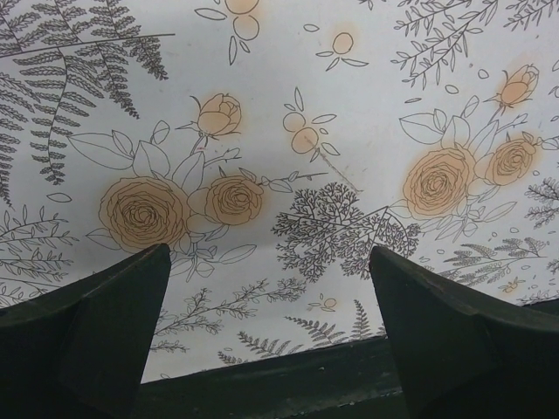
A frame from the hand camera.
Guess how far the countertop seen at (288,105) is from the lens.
About 0.145 m from the camera.
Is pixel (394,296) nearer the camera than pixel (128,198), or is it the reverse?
Pretty sure it's pixel (394,296).
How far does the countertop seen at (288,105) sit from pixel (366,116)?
approx 0.036 m
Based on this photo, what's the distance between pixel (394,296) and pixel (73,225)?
I'd say 0.138 m.
